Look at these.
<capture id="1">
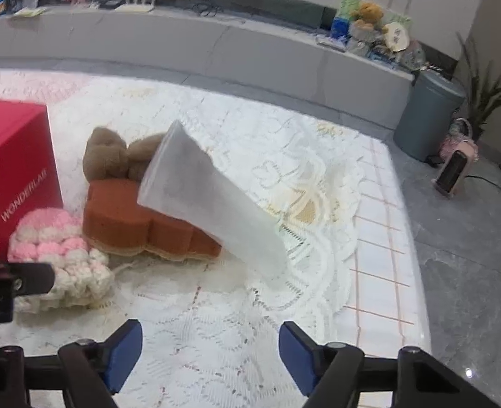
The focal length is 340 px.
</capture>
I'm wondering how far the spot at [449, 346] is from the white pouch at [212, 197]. About 33.6 in, straight-line.
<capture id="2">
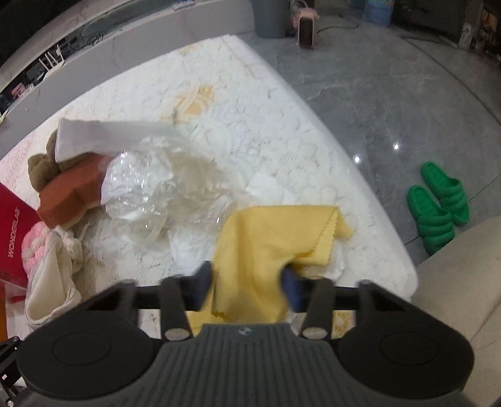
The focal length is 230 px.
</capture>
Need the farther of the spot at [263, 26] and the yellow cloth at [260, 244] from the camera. I think the spot at [263, 26].
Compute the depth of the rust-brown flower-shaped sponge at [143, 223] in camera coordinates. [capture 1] About 9.9 in from the camera.
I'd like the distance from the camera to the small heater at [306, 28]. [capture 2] Depth: 38.5 in.
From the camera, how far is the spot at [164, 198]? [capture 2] 6.0 in.
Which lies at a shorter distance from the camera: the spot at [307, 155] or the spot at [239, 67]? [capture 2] The spot at [307, 155], by the look of it.
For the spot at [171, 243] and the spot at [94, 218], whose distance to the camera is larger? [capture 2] The spot at [94, 218] lies farther out.
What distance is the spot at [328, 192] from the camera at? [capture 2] Roughly 8.5 in.
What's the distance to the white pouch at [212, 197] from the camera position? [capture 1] Close to 10.6 in.
